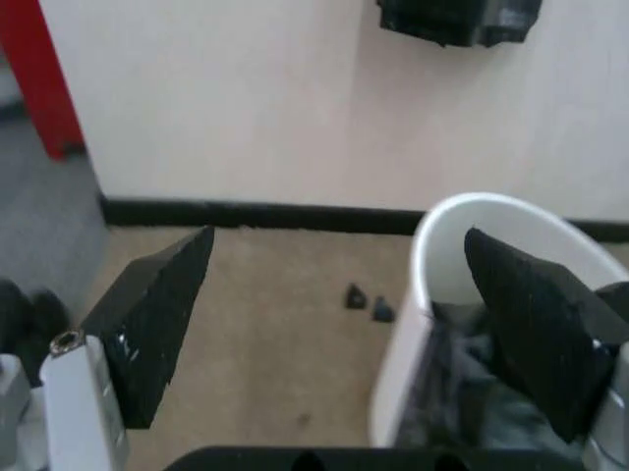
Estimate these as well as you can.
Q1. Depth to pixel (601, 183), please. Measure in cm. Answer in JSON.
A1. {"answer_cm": 69.7}

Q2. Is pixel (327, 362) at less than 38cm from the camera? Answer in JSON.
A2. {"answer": false}

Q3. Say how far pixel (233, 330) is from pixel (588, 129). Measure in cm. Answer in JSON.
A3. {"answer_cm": 73.7}

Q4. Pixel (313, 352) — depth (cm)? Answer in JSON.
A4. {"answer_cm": 54.7}

